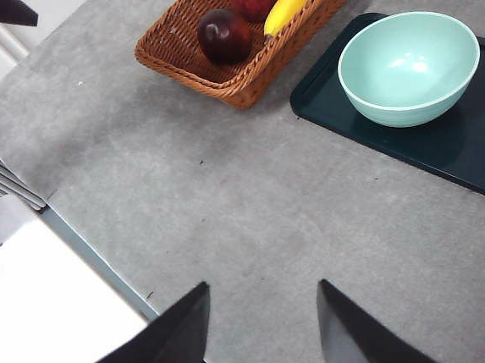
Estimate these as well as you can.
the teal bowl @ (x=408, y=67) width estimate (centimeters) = 12
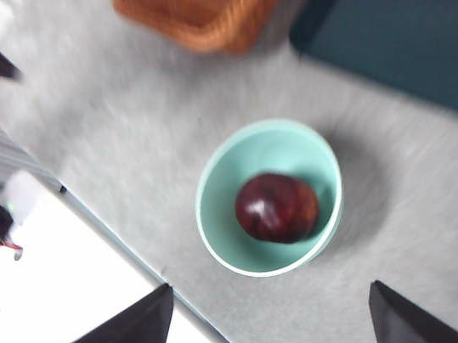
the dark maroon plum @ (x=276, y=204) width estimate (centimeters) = 6
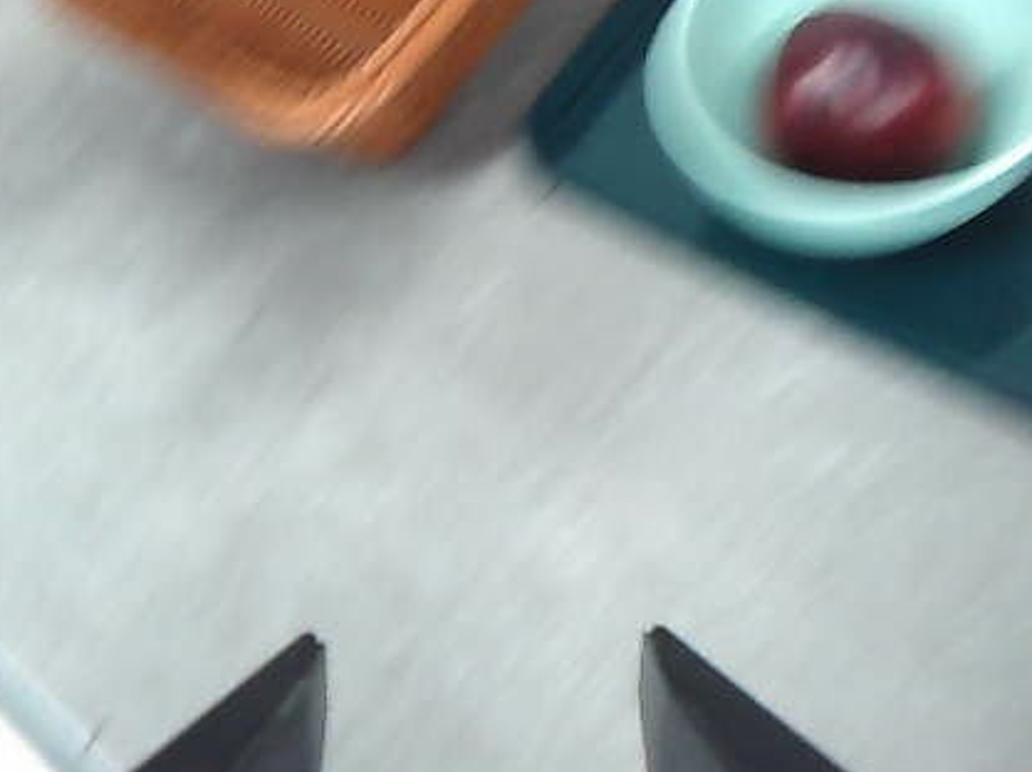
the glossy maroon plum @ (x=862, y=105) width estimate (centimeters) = 6
